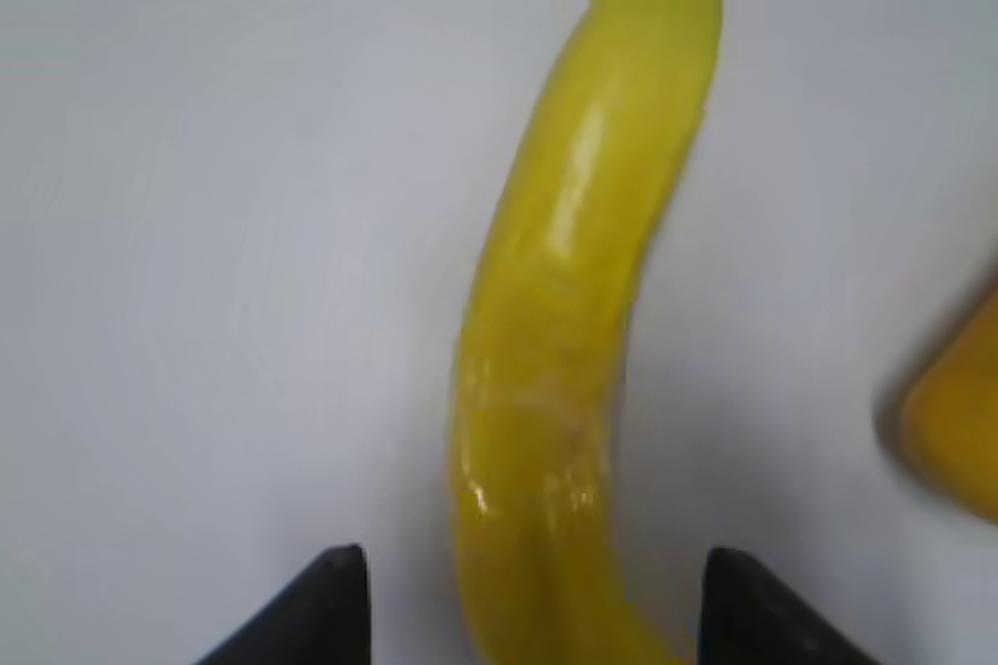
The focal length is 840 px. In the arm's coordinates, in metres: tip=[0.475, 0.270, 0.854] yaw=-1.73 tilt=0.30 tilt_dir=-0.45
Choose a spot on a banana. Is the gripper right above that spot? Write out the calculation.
Banana: at (559, 429)
Spot straight below the gripper: (510, 532)
Gap right in the picture: about 0.010 m
Gap up in the picture: about 0.019 m
Picture right, in the arm's axes = (cos(yaw), sin(yaw)) = (cos(-1.73), sin(-1.73)) = (-0.159, -0.987)
Picture up, in the arm's axes = (-sin(yaw), cos(yaw)) = (0.987, -0.159)
Move = gap right * picture right + gap up * picture up = 0.010 * (-0.159, -0.987) + 0.019 * (0.987, -0.159) = (0.017, -0.013) m
New position = tip + move = (0.475, 0.270) + (0.017, -0.013) = (0.492, 0.257) m
Length of the move = sqrt(0.017^2 + (-0.013)^2) = 0.021 m
Lined up (within 0.02 m)? 0.021 >= 0.02, so no
